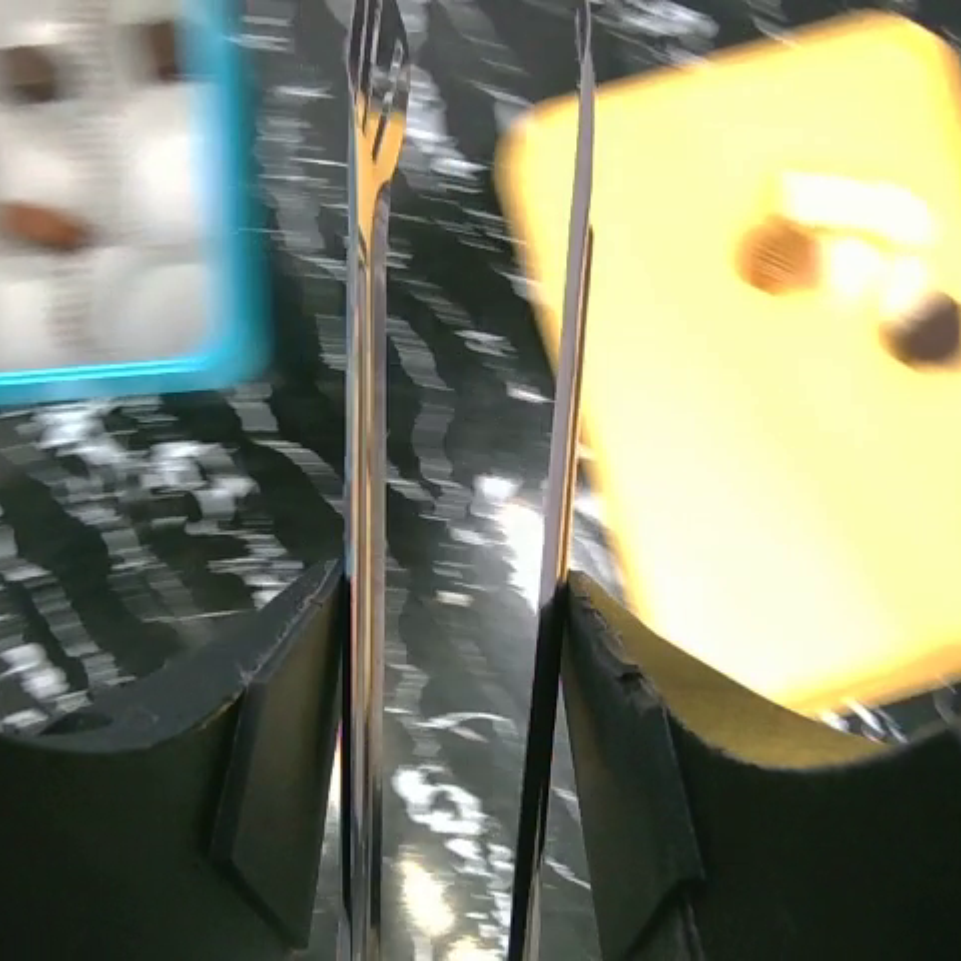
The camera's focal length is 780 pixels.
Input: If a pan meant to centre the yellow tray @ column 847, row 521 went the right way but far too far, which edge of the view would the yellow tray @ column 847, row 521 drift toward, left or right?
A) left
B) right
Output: A) left
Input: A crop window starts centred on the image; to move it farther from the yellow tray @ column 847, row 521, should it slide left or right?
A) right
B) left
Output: B) left
